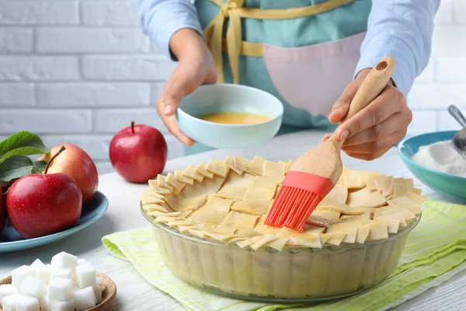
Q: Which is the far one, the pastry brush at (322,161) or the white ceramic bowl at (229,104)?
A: the white ceramic bowl
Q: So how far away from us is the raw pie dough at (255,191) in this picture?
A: 100.6 cm
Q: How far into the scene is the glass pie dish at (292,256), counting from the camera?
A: 83.8 cm
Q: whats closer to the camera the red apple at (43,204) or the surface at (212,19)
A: the red apple at (43,204)
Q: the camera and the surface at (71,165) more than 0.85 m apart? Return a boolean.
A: true
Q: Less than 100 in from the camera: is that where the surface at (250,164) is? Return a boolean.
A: true
